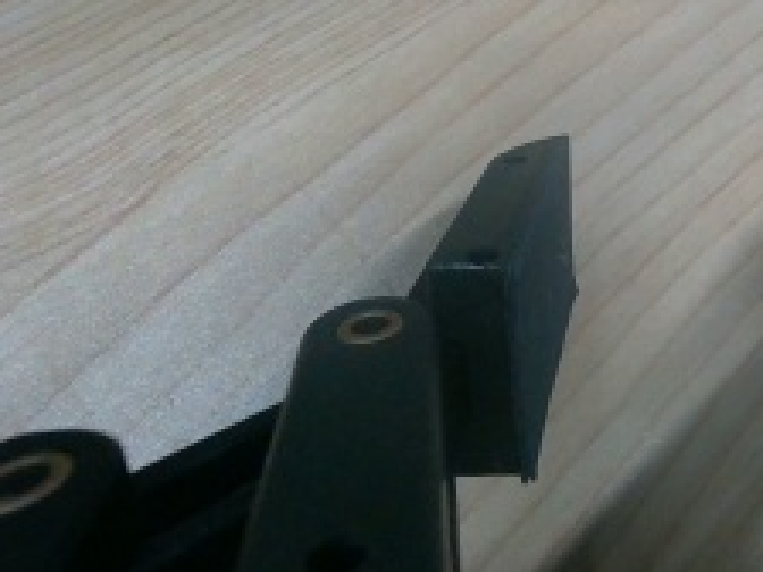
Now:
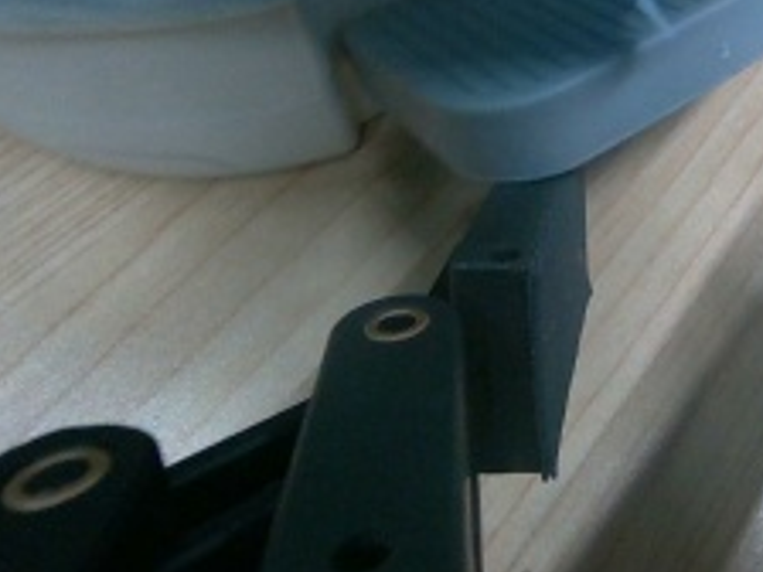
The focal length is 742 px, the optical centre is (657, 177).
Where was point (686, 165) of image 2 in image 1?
out of view
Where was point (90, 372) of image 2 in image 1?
[578, 22]
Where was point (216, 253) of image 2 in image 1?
out of view
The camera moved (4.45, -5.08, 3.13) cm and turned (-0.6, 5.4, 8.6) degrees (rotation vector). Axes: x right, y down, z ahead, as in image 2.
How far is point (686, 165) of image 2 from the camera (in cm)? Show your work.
In image 1: out of view, so can't triangulate
Depth by eye ≈ 12.5 cm
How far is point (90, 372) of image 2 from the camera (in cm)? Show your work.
In image 1: (578, 22)
Lens distortion: small
Without the rotation = (578, 22) rotated by (0.6, -5.4, -8.6) degrees = (483, 30)
Shift in x = 483 - 90 = 393 px
Pixels from centre = 483 - 657 = -174 px
Depth = (focal length × move right - pixels from centre × move ahead) / shift = (742 × 4.45 - (-174) × 3.13) / 393 = (3301.9 - (-544.62)) / 393 = 3846.52 / 393 = 9.8 cm
